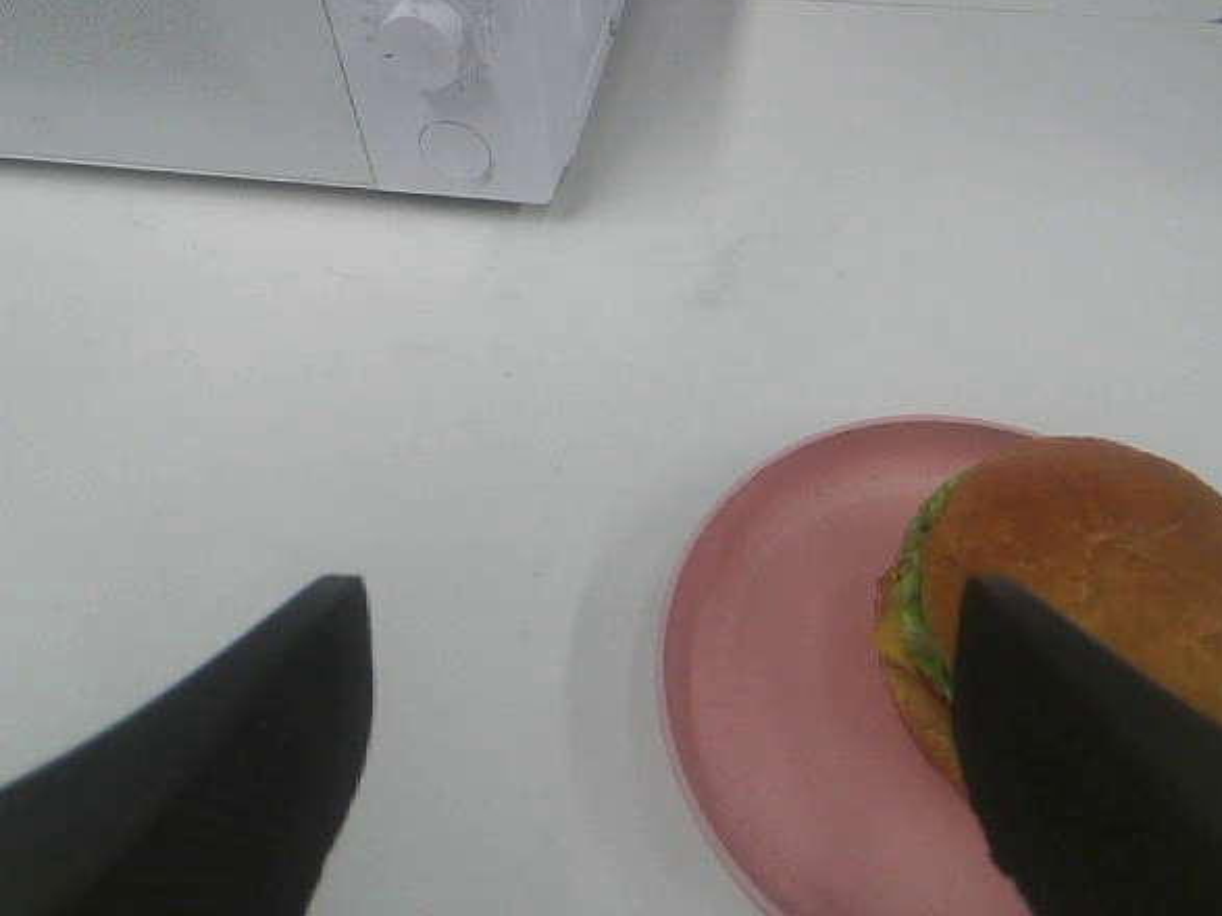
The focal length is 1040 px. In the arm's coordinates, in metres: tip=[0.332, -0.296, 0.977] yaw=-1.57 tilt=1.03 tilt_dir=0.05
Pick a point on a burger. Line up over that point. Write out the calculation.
Burger: at (1096, 573)
Spot straight below the gripper: below the image
Gap right in the image ≈ 0.111 m
Gap up in the image ≈ 0.083 m
Image right, in the arm's axes = (cos(yaw), sin(yaw)) = (cos(-1.57), sin(-1.57)) = (0.001, -1.000)
Image up, in the arm's axes = (-sin(yaw), cos(yaw)) = (1.000, 0.001)
Move = gap right * image right + gap up * image up = 0.111 * (0.001, -1.000) + 0.083 * (1.000, 0.001) = (0.083, -0.111) m
New position = tip + move = (0.332, -0.296) + (0.083, -0.111) = (0.415, -0.407) m
Length of the move = sqrt(0.083^2 + (-0.111)^2) = 0.139 m
Lined up before the move (within 0.02 m)? 0.139 >= 0.02, so no
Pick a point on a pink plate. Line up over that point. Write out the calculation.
Pink plate: at (781, 648)
Spot straight below the gripper: below the image
Gap right in the image ≈ 0.029 m
Gap up in the image ≈ 0.103 m
Image right, in the arm's axes = (cos(yaw), sin(yaw)) = (cos(-1.57), sin(-1.57)) = (0.001, -1.000)
Image up, in the arm's axes = (-sin(yaw), cos(yaw)) = (1.000, 0.001)
Move = gap right * image right + gap up * image up = 0.029 * (0.001, -1.000) + 0.103 * (1.000, 0.001) = (0.103, -0.029) m
New position = tip + move = (0.332, -0.296) + (0.103, -0.029) = (0.435, -0.325) m
Length of the move = sqrt(0.103^2 + (-0.029)^2) = 0.107 m
Lined up before the move (within 0.02 m)? 0.107 >= 0.02, so no
